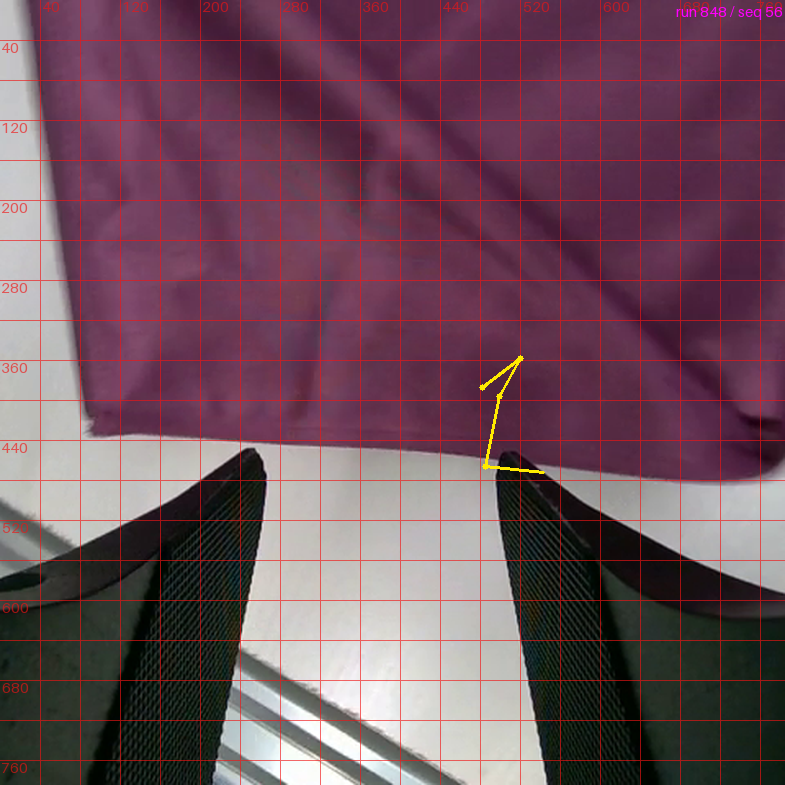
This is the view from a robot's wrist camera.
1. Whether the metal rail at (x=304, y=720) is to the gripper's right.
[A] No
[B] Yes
[A] No
